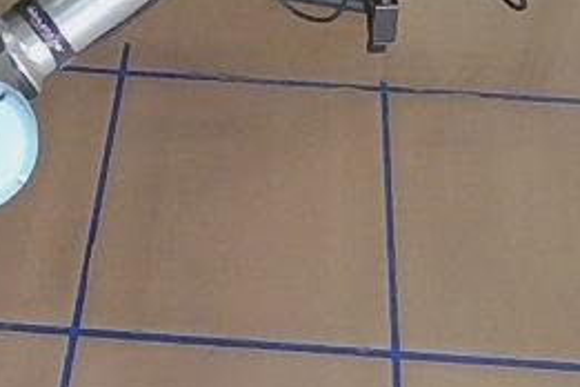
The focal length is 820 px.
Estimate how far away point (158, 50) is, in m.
1.280
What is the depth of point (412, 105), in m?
1.222
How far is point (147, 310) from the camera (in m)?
1.038
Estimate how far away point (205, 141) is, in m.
1.184
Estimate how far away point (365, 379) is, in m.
0.988
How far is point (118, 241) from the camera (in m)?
1.092
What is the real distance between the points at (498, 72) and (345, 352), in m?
0.511
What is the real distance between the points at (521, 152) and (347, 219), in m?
0.281
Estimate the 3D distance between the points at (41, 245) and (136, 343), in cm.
18.9
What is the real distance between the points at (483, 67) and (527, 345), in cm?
43.2
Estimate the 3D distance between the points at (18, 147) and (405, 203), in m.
0.641
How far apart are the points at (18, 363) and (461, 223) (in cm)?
60.1
